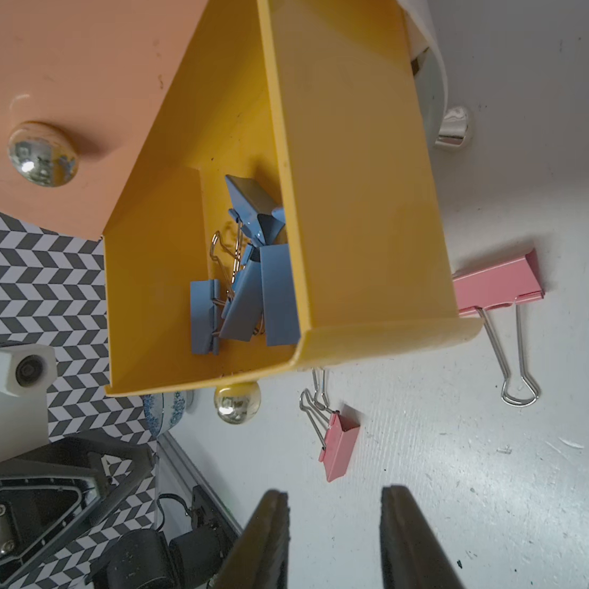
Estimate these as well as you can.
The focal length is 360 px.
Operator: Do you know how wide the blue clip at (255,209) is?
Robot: 2.4cm.
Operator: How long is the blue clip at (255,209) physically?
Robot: 4.5cm.
